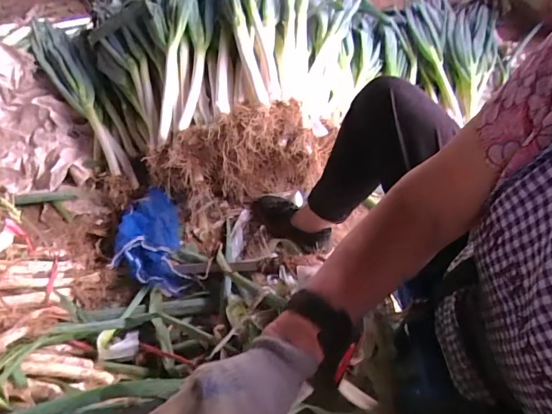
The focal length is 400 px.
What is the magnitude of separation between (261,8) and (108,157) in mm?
596

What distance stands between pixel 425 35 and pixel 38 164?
1.285 m

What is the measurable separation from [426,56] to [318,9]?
37.5cm

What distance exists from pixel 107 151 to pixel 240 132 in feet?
1.501

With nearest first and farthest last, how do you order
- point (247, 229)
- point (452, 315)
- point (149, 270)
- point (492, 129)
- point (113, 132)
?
point (492, 129), point (452, 315), point (149, 270), point (247, 229), point (113, 132)

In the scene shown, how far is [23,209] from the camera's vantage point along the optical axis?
104.2 cm

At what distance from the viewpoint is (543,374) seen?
248mm

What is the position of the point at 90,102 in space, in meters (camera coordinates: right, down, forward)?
(-0.575, -0.324, 1.242)

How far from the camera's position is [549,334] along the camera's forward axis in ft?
0.779

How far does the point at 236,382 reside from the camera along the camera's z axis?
1.008 ft

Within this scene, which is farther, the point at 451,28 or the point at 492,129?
the point at 451,28

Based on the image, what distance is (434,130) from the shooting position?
0.589 meters

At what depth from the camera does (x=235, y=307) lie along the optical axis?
769 millimetres

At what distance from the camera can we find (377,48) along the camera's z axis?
1.304 metres

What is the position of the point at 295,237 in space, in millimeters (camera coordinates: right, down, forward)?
(44, 68, 892)

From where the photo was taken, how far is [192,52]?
115.3cm

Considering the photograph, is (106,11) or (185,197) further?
(106,11)

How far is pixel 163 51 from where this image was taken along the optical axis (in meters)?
1.164

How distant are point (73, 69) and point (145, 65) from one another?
34.1cm

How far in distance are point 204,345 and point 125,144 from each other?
0.662 metres

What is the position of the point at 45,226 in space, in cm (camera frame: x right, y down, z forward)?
(-58.5, 4.8, 101.7)

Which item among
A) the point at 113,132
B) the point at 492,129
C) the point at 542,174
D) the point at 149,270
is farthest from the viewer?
the point at 113,132

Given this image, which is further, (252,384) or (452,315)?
(452,315)
